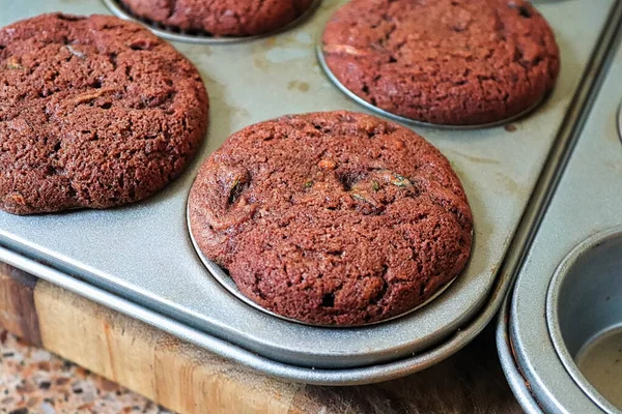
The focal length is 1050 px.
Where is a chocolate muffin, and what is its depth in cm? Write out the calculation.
Pixel: (332, 217)
Edges: (189, 199), (471, 234)
Apparent span = √((471 − 189)² + (234 − 199)²) = 284 px
True span ≈ 7.1 cm
Depth = focal length × true span / apparent span = 1050 × 7.1 / 284 = 26.2 cm
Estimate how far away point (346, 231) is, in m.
0.26
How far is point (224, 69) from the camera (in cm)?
31.5
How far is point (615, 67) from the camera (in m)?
0.33
